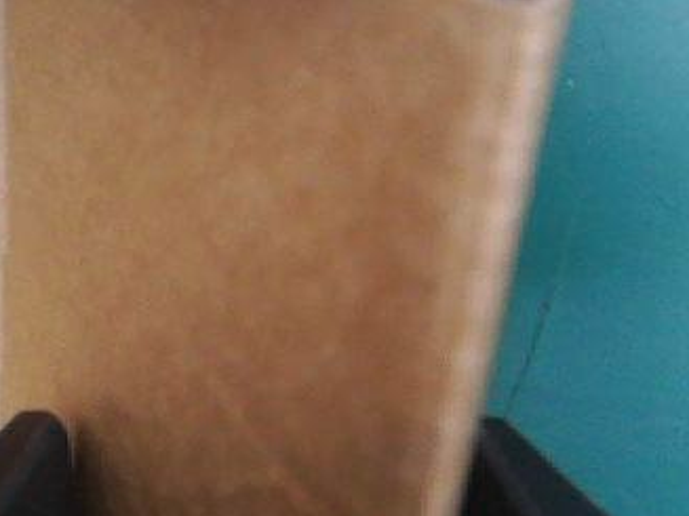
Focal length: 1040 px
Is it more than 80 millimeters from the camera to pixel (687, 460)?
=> yes
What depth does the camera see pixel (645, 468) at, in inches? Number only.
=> 6.9
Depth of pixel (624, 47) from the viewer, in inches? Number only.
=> 6.0
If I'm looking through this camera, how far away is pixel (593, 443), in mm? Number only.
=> 174
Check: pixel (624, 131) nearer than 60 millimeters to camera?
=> no
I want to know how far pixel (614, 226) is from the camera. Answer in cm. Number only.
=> 16.2
